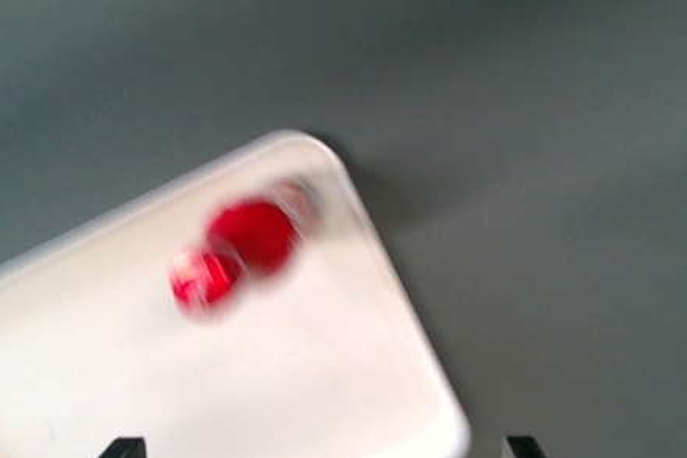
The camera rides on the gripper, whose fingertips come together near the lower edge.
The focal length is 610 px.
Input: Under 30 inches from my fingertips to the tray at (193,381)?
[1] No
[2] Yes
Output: 2
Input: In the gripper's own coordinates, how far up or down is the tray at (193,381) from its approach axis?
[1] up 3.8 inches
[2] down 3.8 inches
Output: 2
